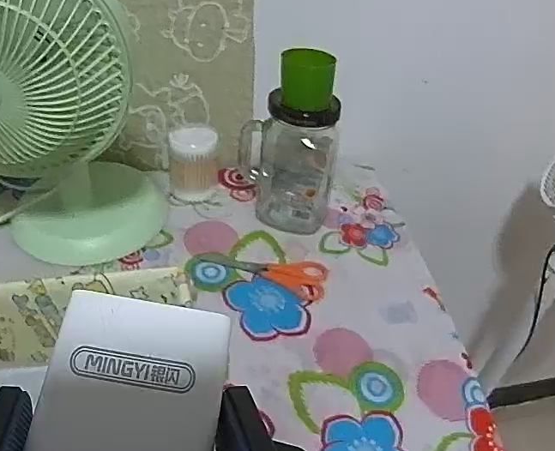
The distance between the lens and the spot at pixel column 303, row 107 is 49.0 cm.
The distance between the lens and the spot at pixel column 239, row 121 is 64.1 cm.
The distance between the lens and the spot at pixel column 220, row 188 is 62.3 cm.
